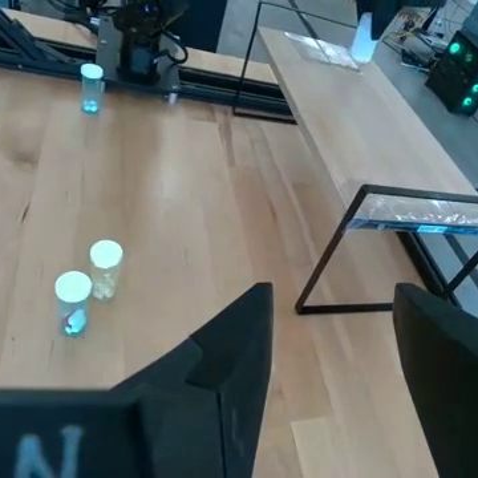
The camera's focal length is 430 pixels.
Where's the white cap located at (73, 284) relative to the claw, left or right?
A: left B: right
A
Camera-to-white cap located at (73, 284) range?
A: 171 mm B: 345 mm
B
